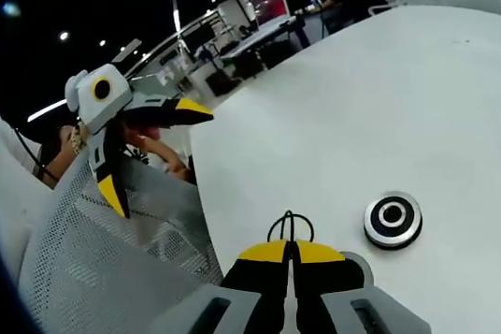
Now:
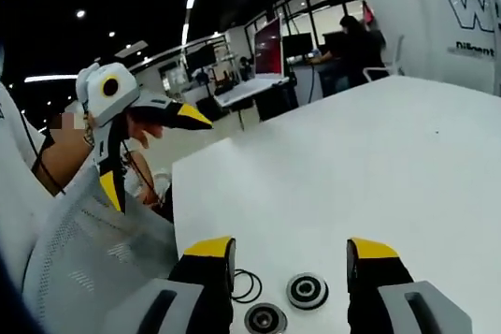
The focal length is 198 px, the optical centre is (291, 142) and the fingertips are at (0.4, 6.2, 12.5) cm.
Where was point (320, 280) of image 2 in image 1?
[410, 200]
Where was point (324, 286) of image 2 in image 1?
[418, 207]
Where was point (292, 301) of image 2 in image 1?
[374, 240]
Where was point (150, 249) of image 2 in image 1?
[170, 219]
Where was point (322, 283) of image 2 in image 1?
[415, 206]
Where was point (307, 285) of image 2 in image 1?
[394, 209]
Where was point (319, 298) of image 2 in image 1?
[412, 229]
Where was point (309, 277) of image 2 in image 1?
[395, 197]
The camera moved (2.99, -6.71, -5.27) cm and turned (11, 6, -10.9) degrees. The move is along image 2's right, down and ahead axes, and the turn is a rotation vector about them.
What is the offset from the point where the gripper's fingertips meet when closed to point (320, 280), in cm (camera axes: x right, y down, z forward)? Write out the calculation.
In image 1: (410, 200)
Lens distortion: too large to triangulate
Estimated depth ≈ 17.2 cm
Right of the camera ≈ 3.0 cm
Down from the camera ≈ 14.6 cm
From the fingertips = (right, down, depth) - fingertips = (3.0, 14.6, 17.2) - (0.4, 6.2, 12.5) = (2.6, 8.4, 4.7) cm
Is that point where the fingertips would close? no
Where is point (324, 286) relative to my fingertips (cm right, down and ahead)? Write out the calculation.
In image 1: (418, 207)
Lens distortion: too large to triangulate
Estimated depth ≈ 16.5 cm
Right of the camera ≈ 3.5 cm
Down from the camera ≈ 15.0 cm
From the fingertips = (right, down, depth) - fingertips = (3.5, 15.0, 16.5) - (0.4, 6.2, 12.5) = (3.1, 8.8, 4.0) cm
Is that point where the fingertips would close? no
